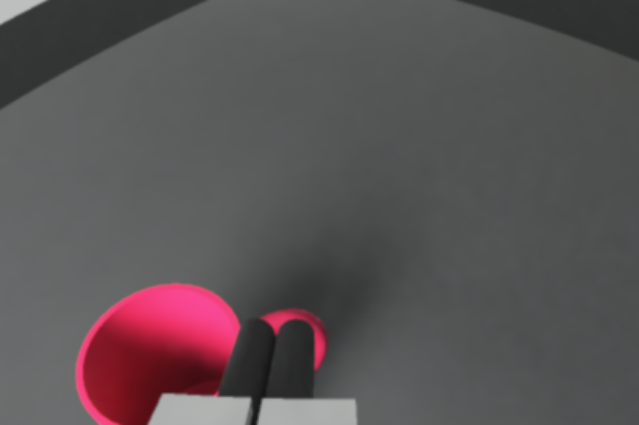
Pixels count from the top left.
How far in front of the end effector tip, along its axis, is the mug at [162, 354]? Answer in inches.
3.2 in
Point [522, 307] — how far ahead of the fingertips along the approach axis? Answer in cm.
12.8 cm
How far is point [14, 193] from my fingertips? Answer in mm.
404 mm
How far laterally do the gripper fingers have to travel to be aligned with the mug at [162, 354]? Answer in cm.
Left 6.9 cm
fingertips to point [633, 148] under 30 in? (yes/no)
Yes
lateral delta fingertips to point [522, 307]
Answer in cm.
Right 13.1 cm
